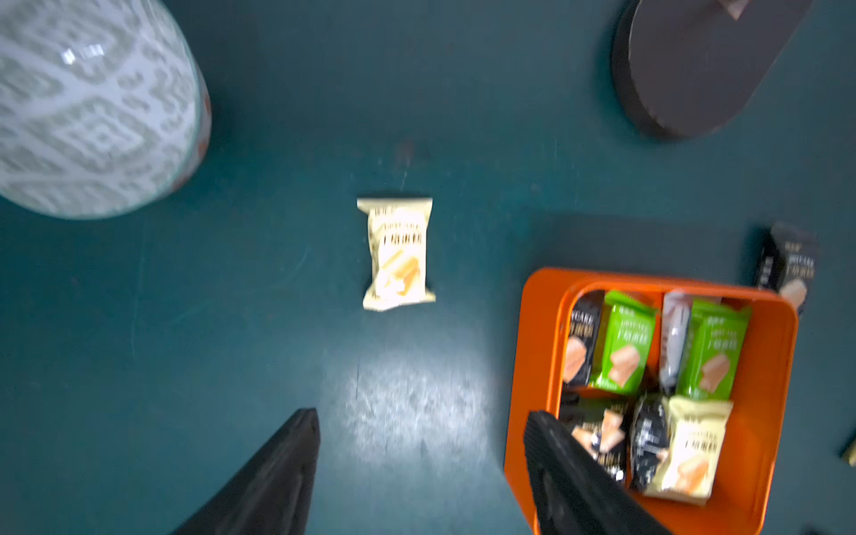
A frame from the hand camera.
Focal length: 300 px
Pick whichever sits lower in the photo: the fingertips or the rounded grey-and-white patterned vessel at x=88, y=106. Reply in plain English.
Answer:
The fingertips are lower in the photo.
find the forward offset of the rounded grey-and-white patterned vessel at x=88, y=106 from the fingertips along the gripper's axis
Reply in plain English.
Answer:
The rounded grey-and-white patterned vessel at x=88, y=106: 0.09 m.
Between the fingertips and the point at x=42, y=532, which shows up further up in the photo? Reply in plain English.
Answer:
The fingertips are further up in the photo.
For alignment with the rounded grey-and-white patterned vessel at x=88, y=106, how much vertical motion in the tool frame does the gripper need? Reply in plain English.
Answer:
Move 0.09 m up.
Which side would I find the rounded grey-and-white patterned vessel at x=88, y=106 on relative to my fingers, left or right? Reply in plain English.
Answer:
Left, I think.
